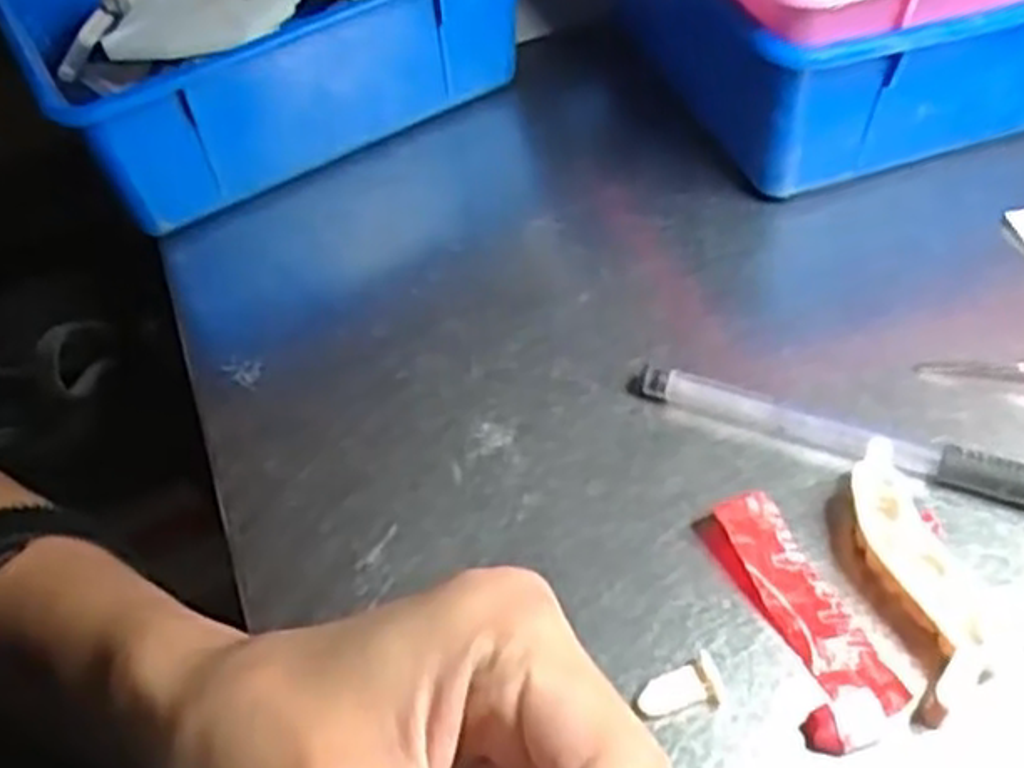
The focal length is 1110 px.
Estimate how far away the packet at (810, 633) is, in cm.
26.8
